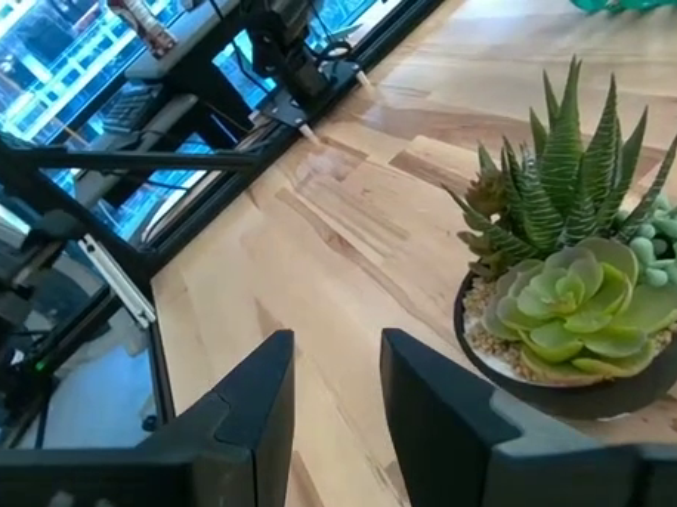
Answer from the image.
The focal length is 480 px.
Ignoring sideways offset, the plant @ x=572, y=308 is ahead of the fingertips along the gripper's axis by 8 cm.
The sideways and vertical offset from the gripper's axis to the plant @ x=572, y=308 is 10 cm to the right and 3 cm down.
